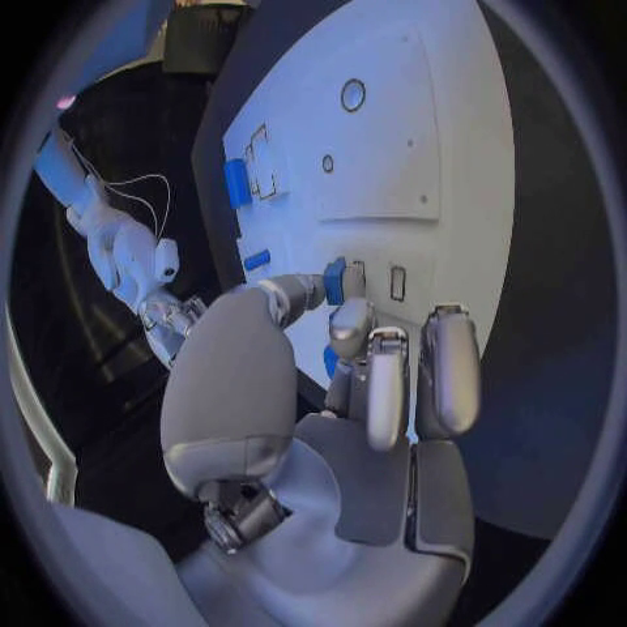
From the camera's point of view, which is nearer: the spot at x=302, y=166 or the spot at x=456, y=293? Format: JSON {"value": "spot at x=456, y=293"}
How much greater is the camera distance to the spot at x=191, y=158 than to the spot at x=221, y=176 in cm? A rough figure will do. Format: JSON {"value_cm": 10}
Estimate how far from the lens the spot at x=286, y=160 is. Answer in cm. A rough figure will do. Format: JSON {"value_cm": 17}
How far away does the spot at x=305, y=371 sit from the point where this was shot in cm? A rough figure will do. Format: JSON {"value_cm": 34}
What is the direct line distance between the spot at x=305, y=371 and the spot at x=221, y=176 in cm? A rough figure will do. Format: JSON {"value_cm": 37}
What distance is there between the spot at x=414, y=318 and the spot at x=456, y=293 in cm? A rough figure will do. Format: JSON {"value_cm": 4}
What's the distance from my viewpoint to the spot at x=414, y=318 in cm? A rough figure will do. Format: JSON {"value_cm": 13}
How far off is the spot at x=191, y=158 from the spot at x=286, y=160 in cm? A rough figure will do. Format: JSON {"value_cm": 52}
